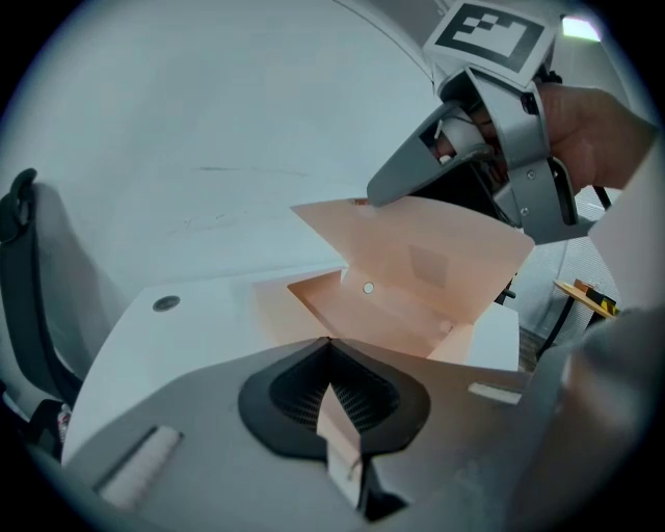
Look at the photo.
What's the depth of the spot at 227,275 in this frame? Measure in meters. 0.410 meters
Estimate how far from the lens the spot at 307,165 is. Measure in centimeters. 45.6 centimeters
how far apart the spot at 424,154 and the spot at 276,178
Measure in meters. 0.447 meters
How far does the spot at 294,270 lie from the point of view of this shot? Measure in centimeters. 51.2 centimeters
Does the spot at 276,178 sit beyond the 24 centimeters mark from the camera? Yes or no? yes
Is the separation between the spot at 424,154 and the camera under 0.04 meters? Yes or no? no
